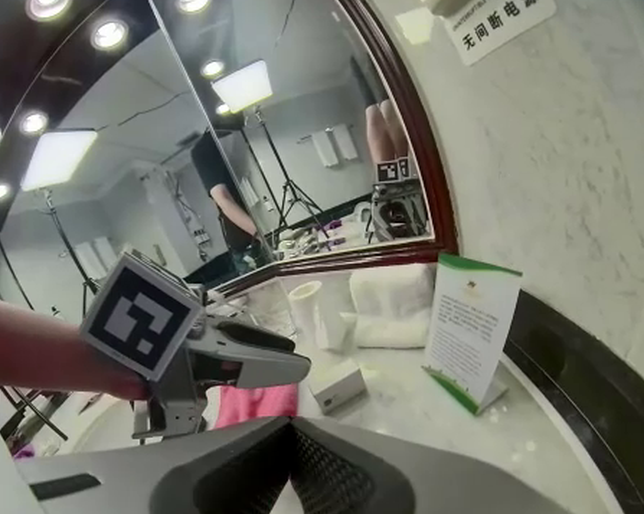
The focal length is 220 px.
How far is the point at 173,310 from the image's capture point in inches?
4.44

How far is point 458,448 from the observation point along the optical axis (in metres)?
0.137

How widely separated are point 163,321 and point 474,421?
0.944ft

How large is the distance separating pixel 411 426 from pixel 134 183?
256.0 cm

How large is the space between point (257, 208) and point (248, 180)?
0.299m

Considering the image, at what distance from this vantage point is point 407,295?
293 mm

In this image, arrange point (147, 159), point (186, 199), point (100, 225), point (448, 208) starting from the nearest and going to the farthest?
point (448, 208) < point (100, 225) < point (147, 159) < point (186, 199)

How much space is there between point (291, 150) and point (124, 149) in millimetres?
1563

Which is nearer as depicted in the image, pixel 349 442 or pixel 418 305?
pixel 349 442

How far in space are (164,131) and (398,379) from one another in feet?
7.743

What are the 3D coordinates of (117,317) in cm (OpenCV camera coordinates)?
(-12.3, 3.0, 9.3)

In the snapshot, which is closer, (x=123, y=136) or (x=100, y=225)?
(x=123, y=136)

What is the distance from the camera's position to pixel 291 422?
83 mm

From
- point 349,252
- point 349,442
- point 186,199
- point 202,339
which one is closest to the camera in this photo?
point 349,442

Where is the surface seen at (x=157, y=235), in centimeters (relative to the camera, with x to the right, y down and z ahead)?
(-157.9, -28.1, 179.3)

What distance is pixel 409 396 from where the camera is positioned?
8.44 inches

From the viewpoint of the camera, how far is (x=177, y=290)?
0.116 m

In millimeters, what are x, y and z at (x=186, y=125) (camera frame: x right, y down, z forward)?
(-1172, -1264, 1683)

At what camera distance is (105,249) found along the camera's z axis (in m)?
1.495

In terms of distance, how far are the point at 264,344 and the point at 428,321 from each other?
22.1 centimetres

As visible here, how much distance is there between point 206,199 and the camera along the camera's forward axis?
235.8 centimetres

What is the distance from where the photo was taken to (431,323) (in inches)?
9.20
